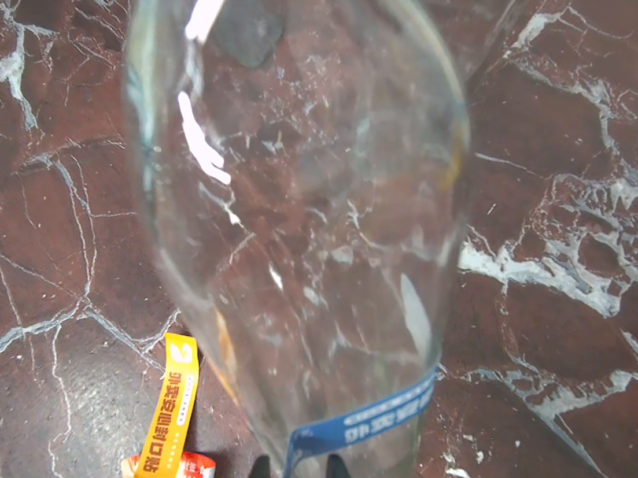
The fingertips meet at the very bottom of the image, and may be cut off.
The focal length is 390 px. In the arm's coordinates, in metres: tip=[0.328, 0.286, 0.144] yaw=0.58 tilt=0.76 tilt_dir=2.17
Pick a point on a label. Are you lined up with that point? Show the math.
Label: at (161, 457)
Spot straight below the gripper: (301, 423)
Error right in the picture: about -0.075 m
Error up in the picture: about -0.016 m
Picture right, in the arm's axes = (cos(yaw), sin(yaw)) = (cos(0.58), sin(0.58)) = (0.836, 0.548)
Picture up, in the arm's axes = (-sin(yaw), cos(yaw)) = (-0.548, 0.836)
Move = error right * picture right + error up * picture up = -0.075 * (0.836, 0.548) + (-0.016) * (-0.548, 0.836) = (-0.054, -0.054) m
Goal = tip + move = (0.328, 0.286) + (-0.054, -0.054) = (0.274, 0.232) m
Length of the move = sqrt((-0.054)^2 + (-0.054)^2) = 0.076 m
Lined up (within 0.02 m)? 0.076 >= 0.02, so no
